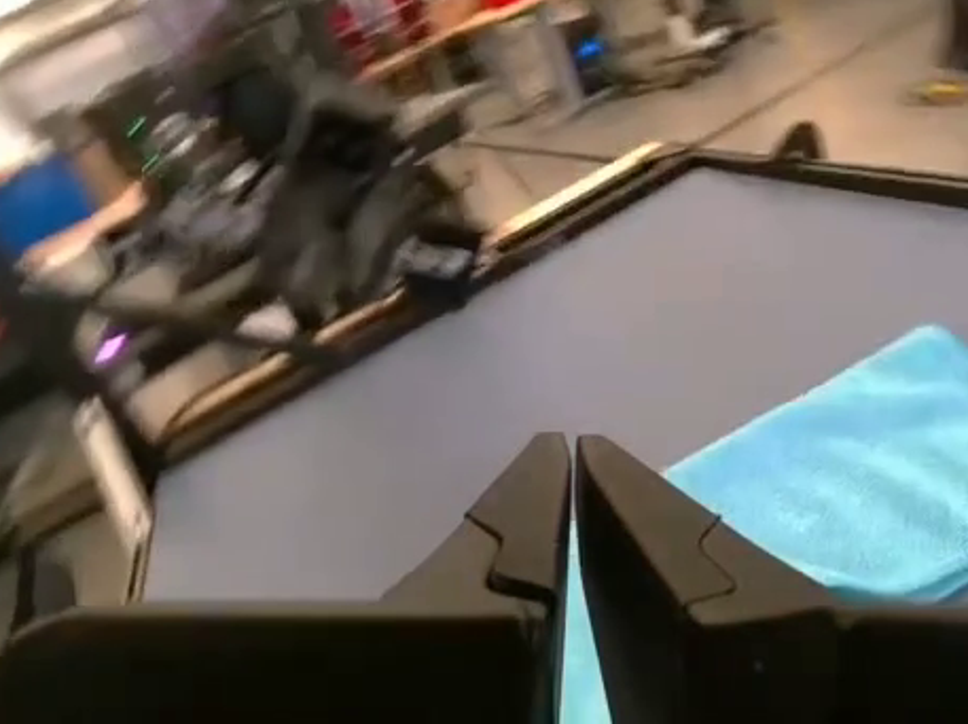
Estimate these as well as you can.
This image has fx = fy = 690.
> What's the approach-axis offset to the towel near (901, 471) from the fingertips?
about 9 in
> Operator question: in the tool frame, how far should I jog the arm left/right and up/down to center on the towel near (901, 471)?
right 8 in, down 5 in
